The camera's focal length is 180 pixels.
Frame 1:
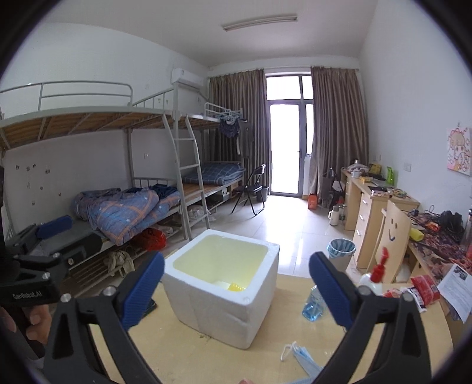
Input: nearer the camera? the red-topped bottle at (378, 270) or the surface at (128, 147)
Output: The red-topped bottle at (378, 270).
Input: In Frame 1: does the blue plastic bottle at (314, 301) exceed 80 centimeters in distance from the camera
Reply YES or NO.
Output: NO.
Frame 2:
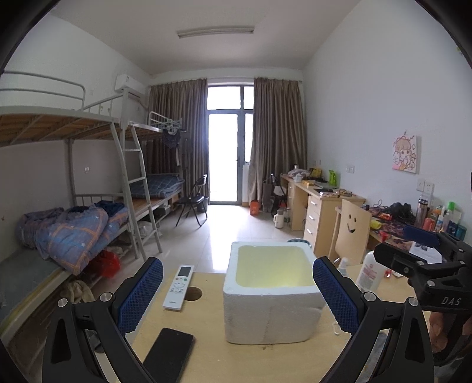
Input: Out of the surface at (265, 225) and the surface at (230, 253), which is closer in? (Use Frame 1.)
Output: The surface at (230, 253).
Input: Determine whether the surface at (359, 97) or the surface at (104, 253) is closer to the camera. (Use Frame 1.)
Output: The surface at (104, 253).
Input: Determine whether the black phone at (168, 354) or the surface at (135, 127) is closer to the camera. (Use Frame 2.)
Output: The black phone at (168, 354).
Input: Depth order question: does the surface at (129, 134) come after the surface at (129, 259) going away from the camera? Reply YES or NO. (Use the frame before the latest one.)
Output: YES.
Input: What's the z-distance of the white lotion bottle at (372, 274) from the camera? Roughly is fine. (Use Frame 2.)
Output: 35 centimeters.
